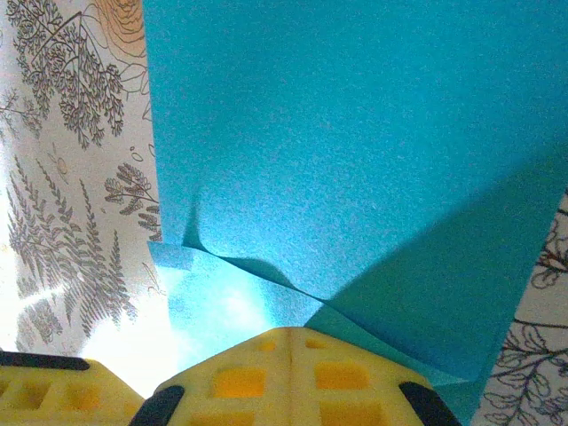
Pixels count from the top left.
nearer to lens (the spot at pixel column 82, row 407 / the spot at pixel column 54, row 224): The spot at pixel column 82, row 407
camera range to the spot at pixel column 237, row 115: 8.4 cm
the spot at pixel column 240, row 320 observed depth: 10.5 cm
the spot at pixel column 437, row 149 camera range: 6.0 cm
